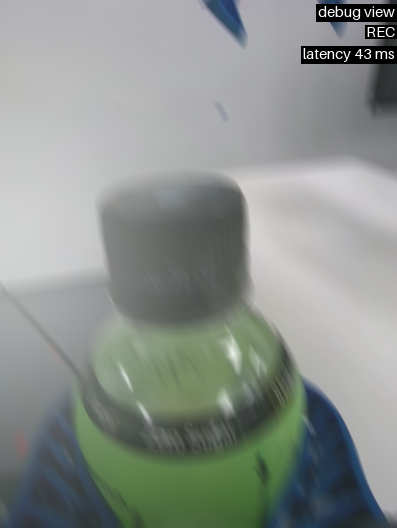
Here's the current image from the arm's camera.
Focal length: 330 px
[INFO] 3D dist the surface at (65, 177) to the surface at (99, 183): 0.16 m
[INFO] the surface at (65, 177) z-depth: 1.61 m
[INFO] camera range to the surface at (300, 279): 0.42 m
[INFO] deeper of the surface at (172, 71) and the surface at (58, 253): the surface at (58, 253)
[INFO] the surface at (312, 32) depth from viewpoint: 1.49 m
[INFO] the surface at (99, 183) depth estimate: 1.65 m
